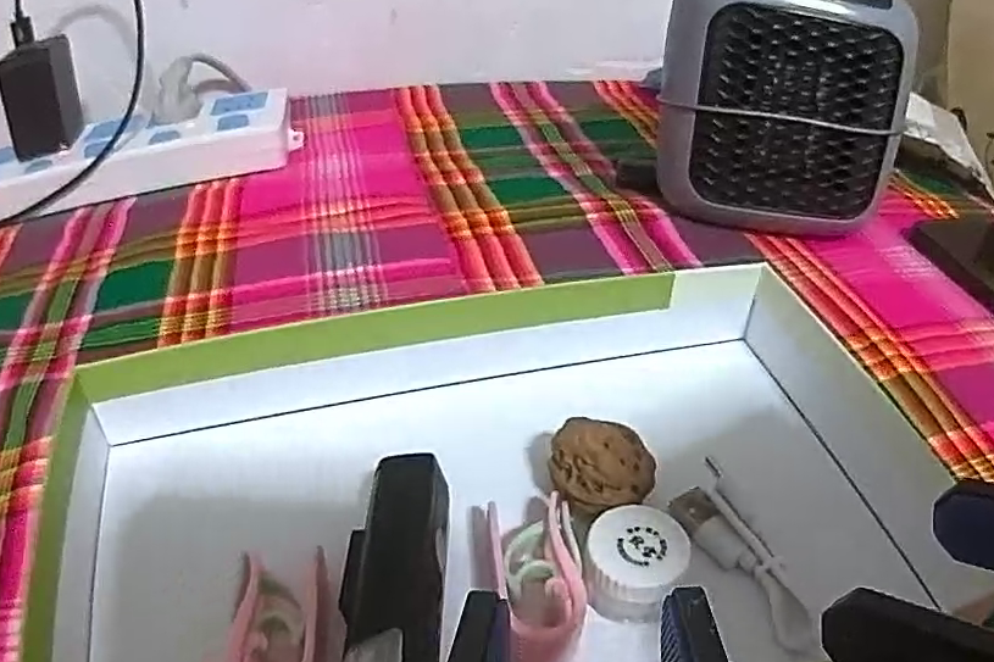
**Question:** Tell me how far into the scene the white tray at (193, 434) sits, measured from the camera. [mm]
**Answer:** That's 227 mm.

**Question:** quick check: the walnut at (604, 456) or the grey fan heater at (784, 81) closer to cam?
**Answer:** The walnut is closest.

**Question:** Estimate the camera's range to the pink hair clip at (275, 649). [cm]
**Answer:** That's 16.1 cm.

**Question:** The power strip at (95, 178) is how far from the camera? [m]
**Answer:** About 0.341 m.

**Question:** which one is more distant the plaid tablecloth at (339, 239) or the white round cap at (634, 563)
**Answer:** Probably the plaid tablecloth.

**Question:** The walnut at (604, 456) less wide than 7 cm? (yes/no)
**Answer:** Yes.

